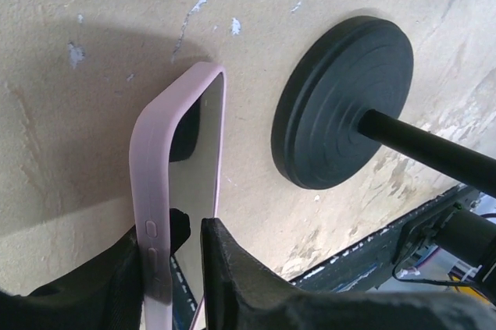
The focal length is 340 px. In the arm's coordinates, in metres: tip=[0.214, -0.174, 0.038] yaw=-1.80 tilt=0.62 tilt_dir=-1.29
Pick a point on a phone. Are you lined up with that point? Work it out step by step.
Phone: at (181, 157)
Where the gripper would land if it went straight down: (152, 191)
Gap right in the picture ≈ 0.013 m
Gap up in the picture ≈ 0.020 m
Picture right, in the arm's axes = (cos(yaw), sin(yaw)) = (cos(-1.80), sin(-1.80)) = (-0.227, -0.974)
Picture up, in the arm's axes = (-sin(yaw), cos(yaw)) = (0.974, -0.227)
Move = gap right × picture right + gap up × picture up = 0.013 × (-0.227, -0.974) + 0.020 × (0.974, -0.227) = (0.017, -0.017) m
Goal = tip + move = (0.214, -0.174) + (0.017, -0.017) = (0.231, -0.191) m
Length of the move = √(0.017² + (-0.017)²) = 0.024 m
Lined up (within 0.02 m)? 0.024 ≥ 0.02, so no
